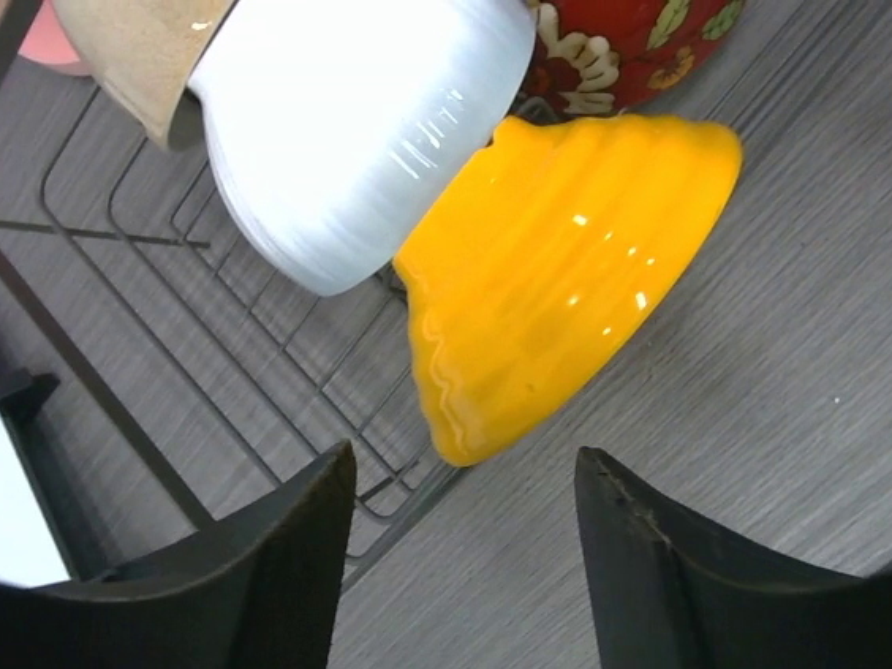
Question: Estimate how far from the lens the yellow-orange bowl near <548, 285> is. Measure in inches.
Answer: It's 6.0in away.

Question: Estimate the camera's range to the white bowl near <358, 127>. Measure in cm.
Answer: It's roughly 15.8cm from the lens.

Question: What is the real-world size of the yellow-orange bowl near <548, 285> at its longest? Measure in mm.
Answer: 99mm end to end.

